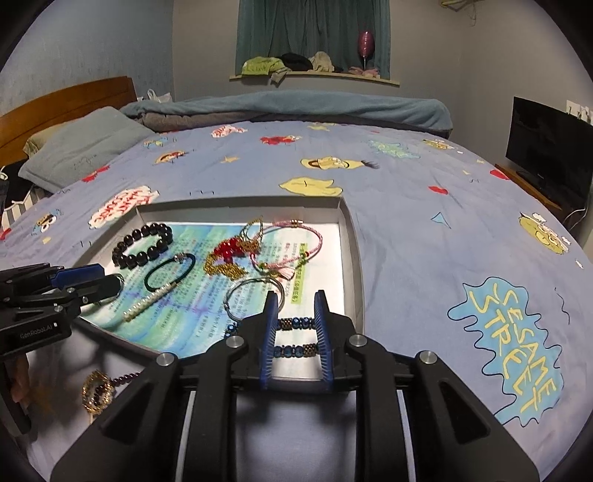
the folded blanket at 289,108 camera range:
37.0 inches.
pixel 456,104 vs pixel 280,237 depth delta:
51.7 inches.
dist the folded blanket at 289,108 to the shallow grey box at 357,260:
39.9 inches.
